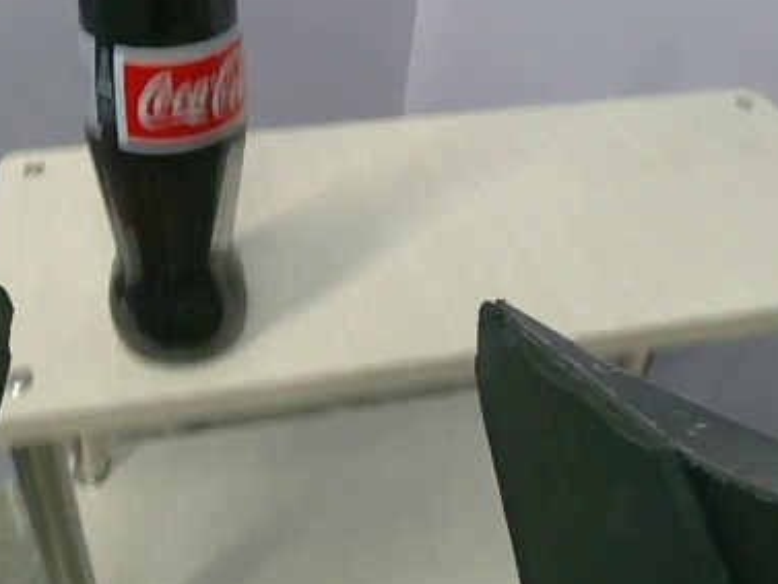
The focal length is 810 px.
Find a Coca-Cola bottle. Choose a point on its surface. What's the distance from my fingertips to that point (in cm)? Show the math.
Where the fingertips would meet: pixel (241, 316), depth ≈ 14.9 cm
Coca-Cola bottle: pixel (164, 50), depth ≈ 25.9 cm
Forward = object depth - fingertip depth = 25.9 - 14.9 = 11.0 cm
Right of the fingertips ≈ -2.9 cm
Down from the fingertips ≈ -7.2 cm
Total distance = sqrt(forward^2 + right^2 + down^2) = sqrt(11.0^2 + (-2.9)^2 + (-7.2)^2) = 13.5 cm
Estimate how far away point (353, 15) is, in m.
0.752
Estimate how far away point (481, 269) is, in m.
0.399
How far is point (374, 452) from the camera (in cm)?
65.2
